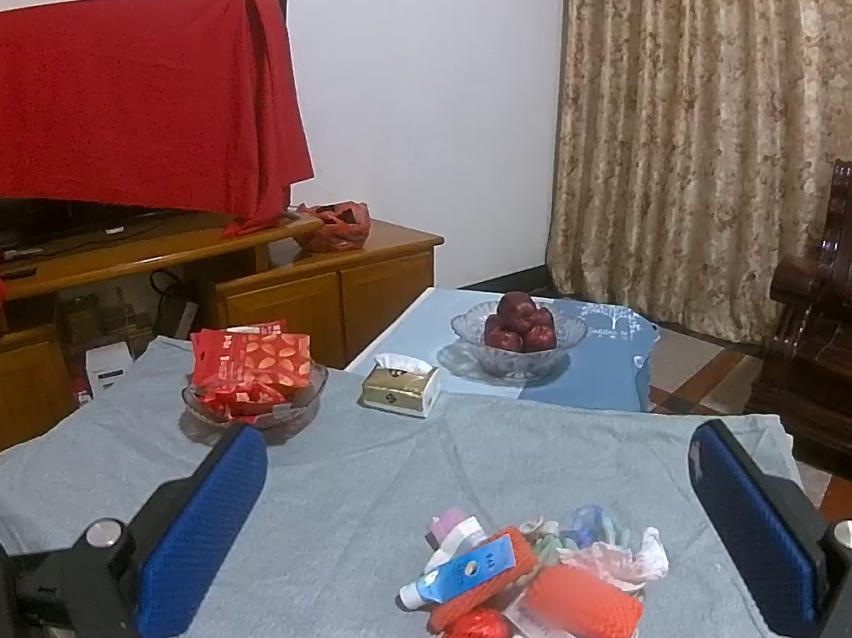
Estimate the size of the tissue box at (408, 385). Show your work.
Physical size ≈ 12.4 cm
Edges: (366, 377), (439, 392)
Size in pixels = √((439 - 366)² + (392 - 377)²) = 75 px
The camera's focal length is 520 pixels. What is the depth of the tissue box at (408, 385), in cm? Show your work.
Depth = focal length · physical size / size in pixels = 520 · 12.4 / 75 = 86.0 cm
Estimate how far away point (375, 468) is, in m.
0.694
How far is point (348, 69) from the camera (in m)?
1.778
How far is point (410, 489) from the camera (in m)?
0.651
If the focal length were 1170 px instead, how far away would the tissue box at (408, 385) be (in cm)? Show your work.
Depth = focal length · physical size / size in pixels = 1170 · 12.4 / 75 = 193.4 cm
